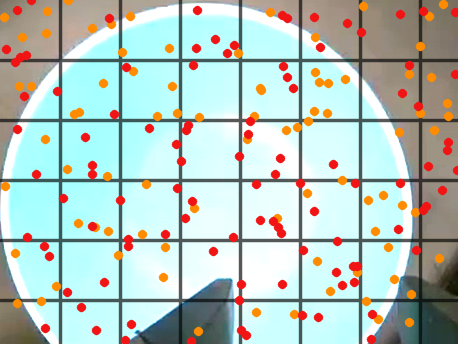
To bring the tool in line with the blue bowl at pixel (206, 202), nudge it left.
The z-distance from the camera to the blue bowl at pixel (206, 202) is 235 mm.
